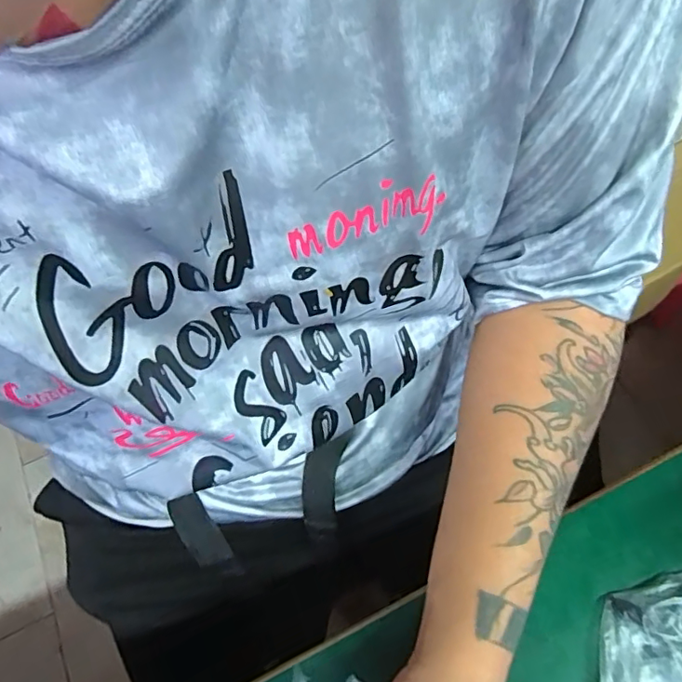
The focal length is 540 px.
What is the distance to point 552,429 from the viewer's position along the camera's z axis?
29.1 centimetres

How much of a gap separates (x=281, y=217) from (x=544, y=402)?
0.179m

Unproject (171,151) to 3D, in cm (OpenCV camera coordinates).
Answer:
(-5.6, -6.3, 18.8)

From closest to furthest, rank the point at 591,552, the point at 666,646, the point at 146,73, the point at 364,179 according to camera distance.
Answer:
1. the point at 146,73
2. the point at 364,179
3. the point at 666,646
4. the point at 591,552

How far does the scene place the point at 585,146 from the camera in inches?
9.15

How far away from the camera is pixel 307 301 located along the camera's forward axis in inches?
10.48

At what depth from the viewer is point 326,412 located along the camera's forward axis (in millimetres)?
329

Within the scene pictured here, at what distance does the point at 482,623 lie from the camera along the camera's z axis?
251 mm

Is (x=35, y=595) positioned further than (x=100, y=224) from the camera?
Yes

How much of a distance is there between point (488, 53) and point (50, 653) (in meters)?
1.162

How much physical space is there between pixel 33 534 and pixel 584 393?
1118 mm

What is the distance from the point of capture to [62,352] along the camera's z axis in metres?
0.237

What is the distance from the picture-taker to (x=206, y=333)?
0.282 meters

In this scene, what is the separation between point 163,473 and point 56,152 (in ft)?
0.674

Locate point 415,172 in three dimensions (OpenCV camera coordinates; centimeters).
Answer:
(3.0, -6.5, 20.9)

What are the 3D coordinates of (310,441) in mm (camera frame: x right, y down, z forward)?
(-18, 63, 333)

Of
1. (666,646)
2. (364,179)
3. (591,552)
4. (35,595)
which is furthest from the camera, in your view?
(35,595)

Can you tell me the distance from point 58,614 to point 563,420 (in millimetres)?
1073

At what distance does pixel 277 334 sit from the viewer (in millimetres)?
301

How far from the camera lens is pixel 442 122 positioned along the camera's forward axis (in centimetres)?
20.0

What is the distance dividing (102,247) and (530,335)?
0.745ft

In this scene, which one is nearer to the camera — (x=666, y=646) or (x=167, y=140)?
(x=167, y=140)

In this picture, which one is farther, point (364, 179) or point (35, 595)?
point (35, 595)
